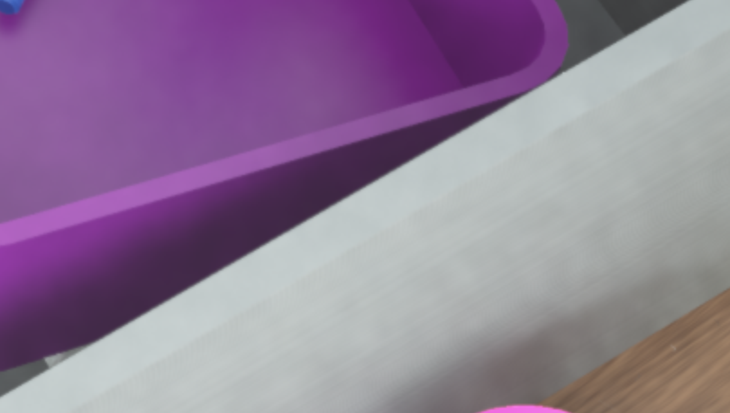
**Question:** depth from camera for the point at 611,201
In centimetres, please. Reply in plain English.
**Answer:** By my estimate, the point at 611,201 is 48.4 cm from the camera.

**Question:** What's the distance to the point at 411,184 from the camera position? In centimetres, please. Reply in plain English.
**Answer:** The camera is separated from the point at 411,184 by 41.3 cm.

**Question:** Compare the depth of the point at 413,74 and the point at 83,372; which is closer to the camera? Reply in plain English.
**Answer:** Weighing the point at 413,74 against the point at 83,372 for camera distance, the nearer is the point at 83,372.

